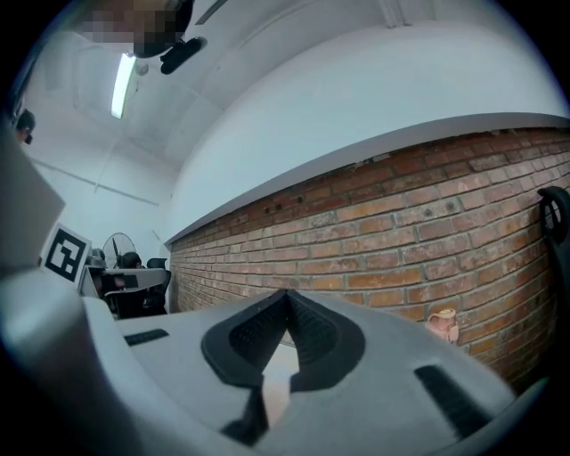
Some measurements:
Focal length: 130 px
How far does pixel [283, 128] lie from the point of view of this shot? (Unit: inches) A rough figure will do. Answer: approx. 22 in
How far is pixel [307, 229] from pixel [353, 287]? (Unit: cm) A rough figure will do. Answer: approx. 27 cm
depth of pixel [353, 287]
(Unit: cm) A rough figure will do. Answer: approx. 38 cm
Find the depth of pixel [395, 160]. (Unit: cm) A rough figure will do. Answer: approx. 38 cm
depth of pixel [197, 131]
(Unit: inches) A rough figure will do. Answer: approx. 68 in
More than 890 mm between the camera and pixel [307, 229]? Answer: no
